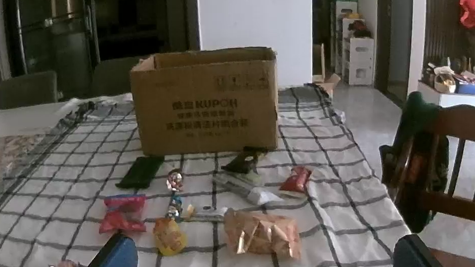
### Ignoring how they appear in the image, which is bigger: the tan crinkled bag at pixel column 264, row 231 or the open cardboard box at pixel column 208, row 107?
The open cardboard box.

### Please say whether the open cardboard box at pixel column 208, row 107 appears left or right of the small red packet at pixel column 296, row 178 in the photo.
Left.

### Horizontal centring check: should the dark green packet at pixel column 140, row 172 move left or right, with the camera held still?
Right.

